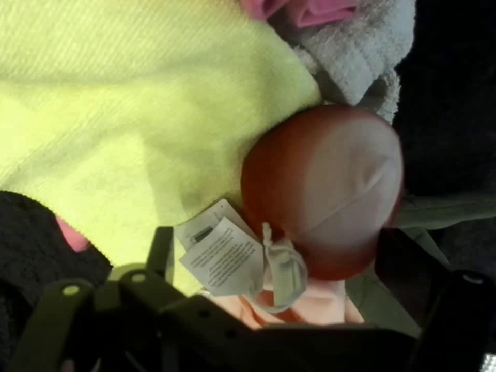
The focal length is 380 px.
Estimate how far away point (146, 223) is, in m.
0.196
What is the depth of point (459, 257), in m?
0.265
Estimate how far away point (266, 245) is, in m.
0.151
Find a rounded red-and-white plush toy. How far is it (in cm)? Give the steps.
Pixel: (327, 191)
Edge pixels: (285, 236), (384, 120)
Size in the image = sqrt((384 - 285)^2 + (236 - 120)^2) = 153 px
Actual size: about 5.7 cm
Depth = focal length * actual size / size in the image = 380 * 5.7 / 153 = 14.2 cm
